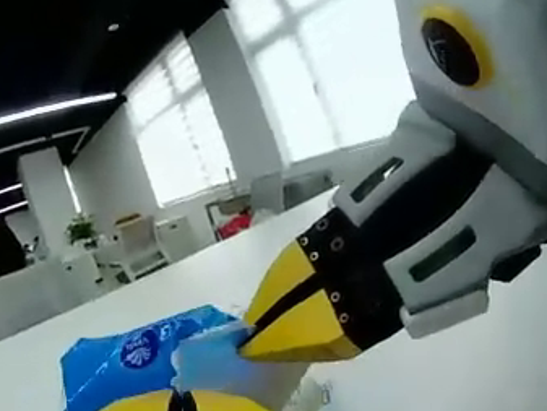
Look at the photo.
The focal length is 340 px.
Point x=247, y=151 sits 3.39m from the camera.
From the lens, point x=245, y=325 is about 0.13m away.
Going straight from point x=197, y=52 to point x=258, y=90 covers 0.96m.
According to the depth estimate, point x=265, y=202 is 2.71m from the camera.
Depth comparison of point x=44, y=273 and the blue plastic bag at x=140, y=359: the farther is point x=44, y=273.
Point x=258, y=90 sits 3.07m from the camera.
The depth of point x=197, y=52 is 3.42m.
